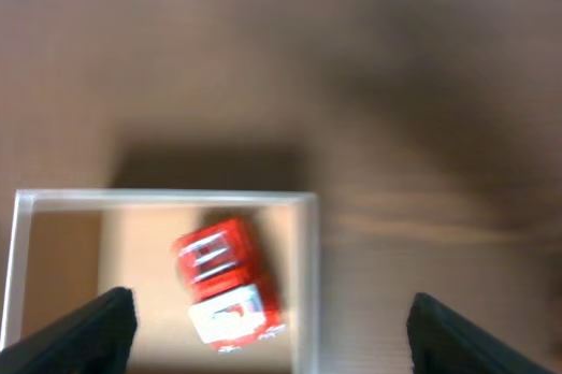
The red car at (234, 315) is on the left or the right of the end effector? Left
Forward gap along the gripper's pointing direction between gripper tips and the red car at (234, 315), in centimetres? 10.3 cm
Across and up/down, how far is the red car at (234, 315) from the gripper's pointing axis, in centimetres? Left by 2.2 cm / down by 9.8 cm
